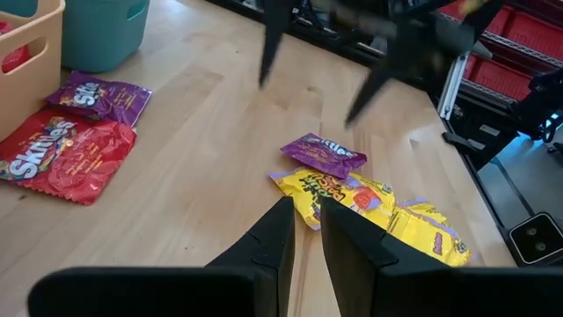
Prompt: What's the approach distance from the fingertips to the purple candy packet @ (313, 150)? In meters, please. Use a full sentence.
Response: The fingertips would come level with the purple candy packet @ (313, 150) after a forward move of 0.186 meters.

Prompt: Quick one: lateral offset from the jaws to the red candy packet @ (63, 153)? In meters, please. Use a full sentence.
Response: The lateral shift required before the jaws line up with the red candy packet @ (63, 153) is 0.166 meters left.

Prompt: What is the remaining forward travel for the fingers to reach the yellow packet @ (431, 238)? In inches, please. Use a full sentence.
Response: The yellow packet @ (431, 238) lies ahead of the gripper tips, along the gripper axis, by 4.5 inches.

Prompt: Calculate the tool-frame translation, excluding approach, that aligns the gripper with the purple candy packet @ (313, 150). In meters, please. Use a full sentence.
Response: To center the purple candy packet @ (313, 150) on the tool axis, the gripper moves 0.020 meters right and 0.034 meters down.

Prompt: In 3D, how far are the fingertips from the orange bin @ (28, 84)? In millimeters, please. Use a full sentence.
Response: The straight-line distance between the gripper tips and the orange bin @ (28, 84) is 225 millimeters.

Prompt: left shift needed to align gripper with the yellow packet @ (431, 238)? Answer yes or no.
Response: No.

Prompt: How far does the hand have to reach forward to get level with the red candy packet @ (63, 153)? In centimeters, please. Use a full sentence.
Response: Moving straight along its axis, the tool tip reaches the level of the red candy packet @ (63, 153) after 9.2 centimeters.

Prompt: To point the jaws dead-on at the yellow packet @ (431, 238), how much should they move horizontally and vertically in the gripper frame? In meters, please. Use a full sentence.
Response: To line the gripper up with the yellow packet @ (431, 238) in its own frame, it should move 0.119 meters right and 0.093 meters down.

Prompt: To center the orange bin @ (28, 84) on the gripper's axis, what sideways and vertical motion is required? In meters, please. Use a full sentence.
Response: The sideways and vertical offset from the gripper's axis to the orange bin @ (28, 84) is 0.192 meters left and 0.039 meters up.

